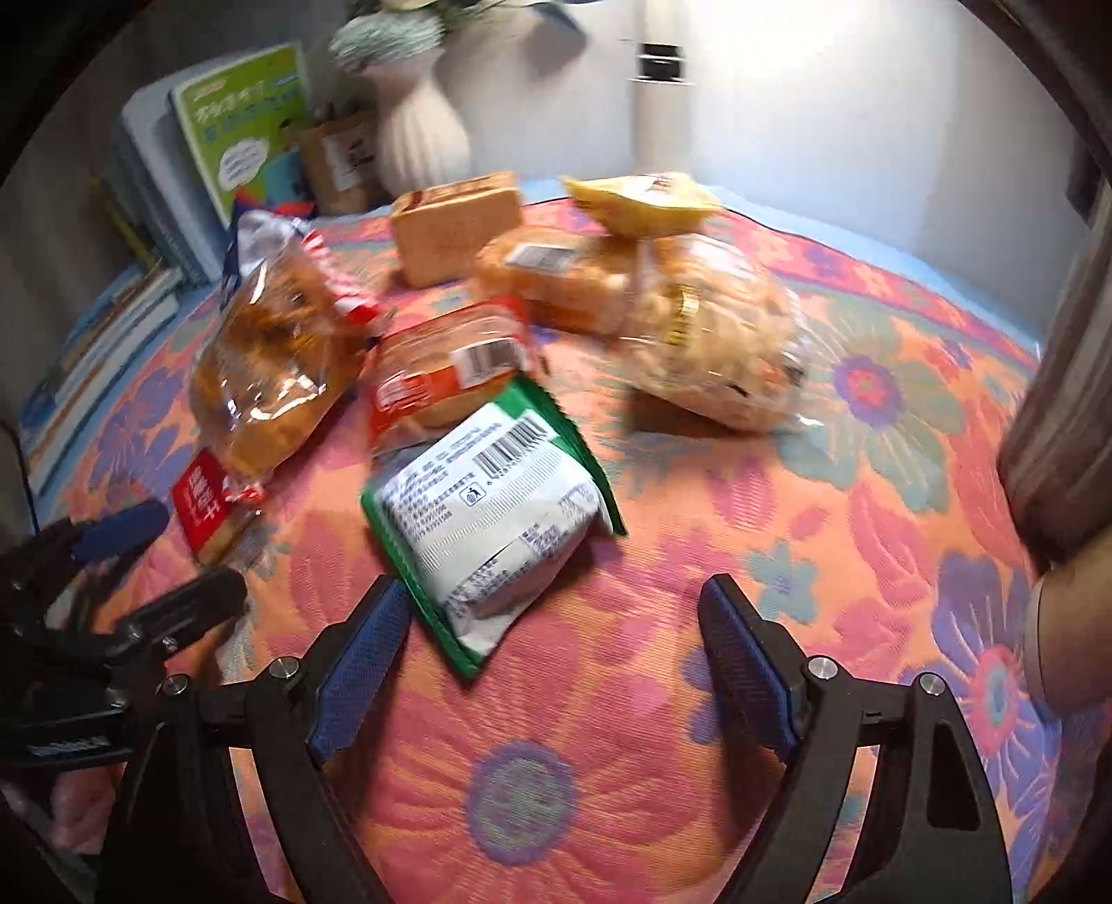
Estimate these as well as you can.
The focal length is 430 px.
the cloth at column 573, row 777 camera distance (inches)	3
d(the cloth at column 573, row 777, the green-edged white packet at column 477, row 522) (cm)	7
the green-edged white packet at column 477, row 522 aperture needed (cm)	7
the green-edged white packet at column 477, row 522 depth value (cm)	11
